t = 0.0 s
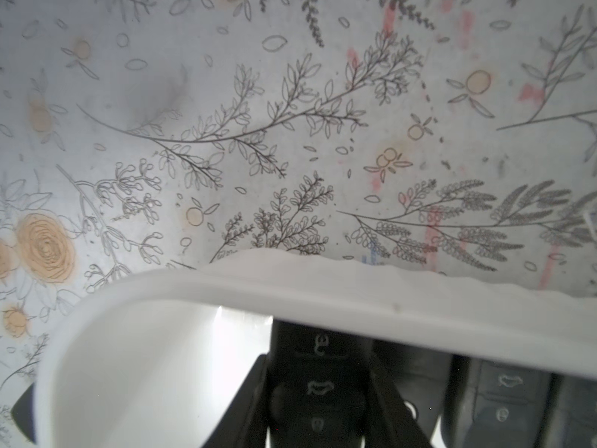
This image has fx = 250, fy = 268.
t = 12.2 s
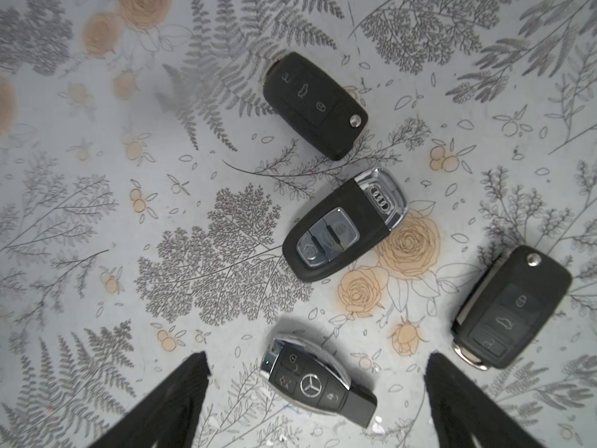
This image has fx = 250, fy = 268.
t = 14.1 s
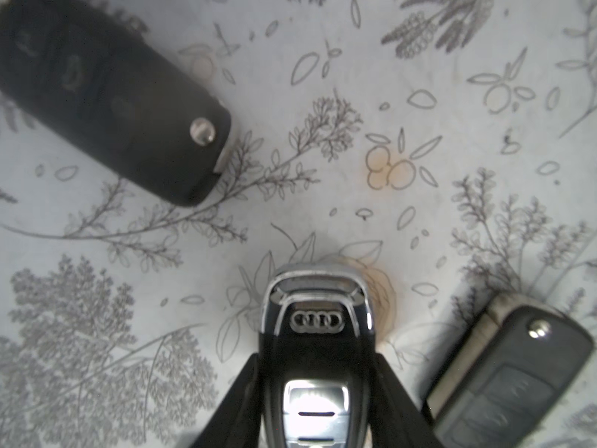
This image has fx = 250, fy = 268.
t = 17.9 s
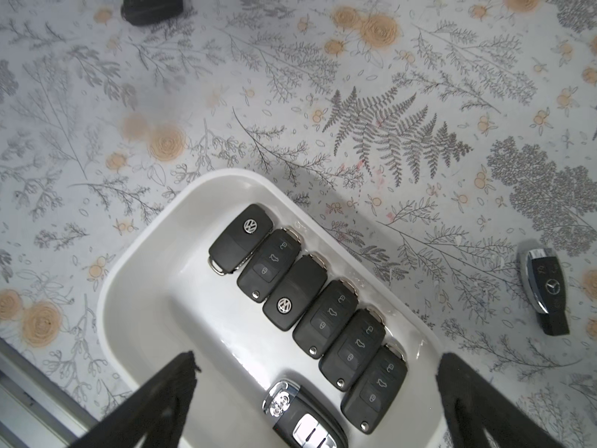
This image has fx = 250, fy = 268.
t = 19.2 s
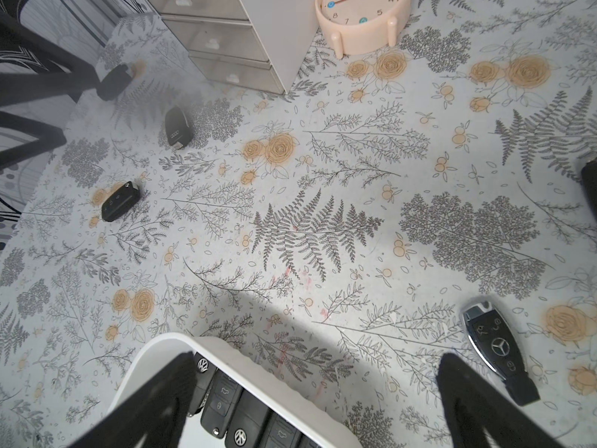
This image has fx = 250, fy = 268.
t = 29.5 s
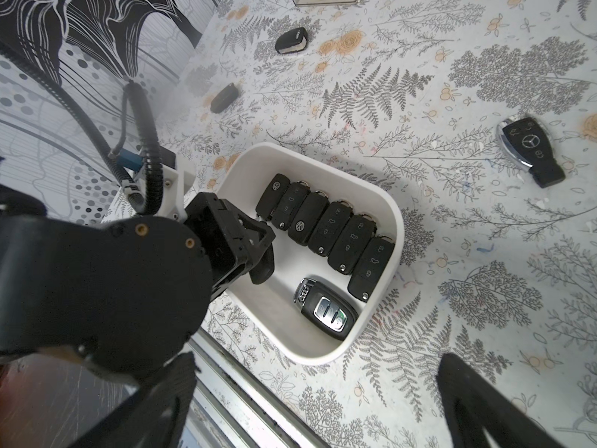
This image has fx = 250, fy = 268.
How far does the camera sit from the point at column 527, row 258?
8.1 in
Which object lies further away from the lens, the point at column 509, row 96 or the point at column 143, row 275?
the point at column 509, row 96
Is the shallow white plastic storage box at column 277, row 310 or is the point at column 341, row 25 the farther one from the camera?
the point at column 341, row 25
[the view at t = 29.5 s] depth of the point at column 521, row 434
2.2 in
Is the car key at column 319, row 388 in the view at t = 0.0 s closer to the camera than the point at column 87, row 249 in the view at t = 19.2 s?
yes
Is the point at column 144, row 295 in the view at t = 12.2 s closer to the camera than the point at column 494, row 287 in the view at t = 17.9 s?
yes
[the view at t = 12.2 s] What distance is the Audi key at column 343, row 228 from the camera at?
5.7 in
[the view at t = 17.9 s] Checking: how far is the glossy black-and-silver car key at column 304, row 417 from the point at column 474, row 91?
13.7 in
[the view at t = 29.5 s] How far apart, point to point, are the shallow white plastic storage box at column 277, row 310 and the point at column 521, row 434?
9.7 in
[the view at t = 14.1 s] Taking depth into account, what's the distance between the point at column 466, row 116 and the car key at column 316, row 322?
3.1 in
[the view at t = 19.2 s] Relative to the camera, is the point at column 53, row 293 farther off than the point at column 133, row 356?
yes
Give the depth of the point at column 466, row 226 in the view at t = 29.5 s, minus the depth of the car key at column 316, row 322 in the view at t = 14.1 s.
6.3 in
